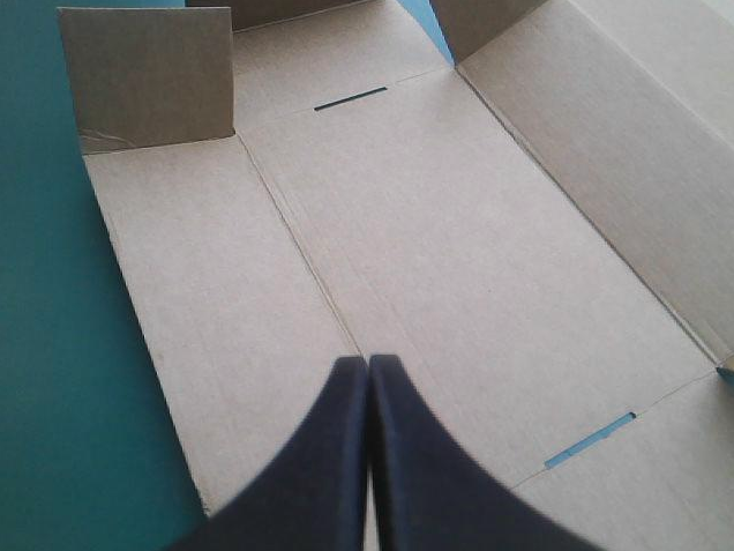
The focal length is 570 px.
Tell me if the spot at (x=584, y=296) is nearer to the camera than 0.7 m. Answer: yes
Depth estimate for the spot at (x=307, y=217), please. I need it in metres. Answer in a sentence. Answer: It's roughly 0.341 m from the lens.
How far does the spot at (x=80, y=318) lie from the point of view of this shot? I need it in metres. Tell me briefly. Answer: Close to 0.301 m.
Of the spot at (x=613, y=533) and the spot at (x=114, y=36), which has the smaller depth? Answer in a sentence. Answer: The closer one is the spot at (x=613, y=533).
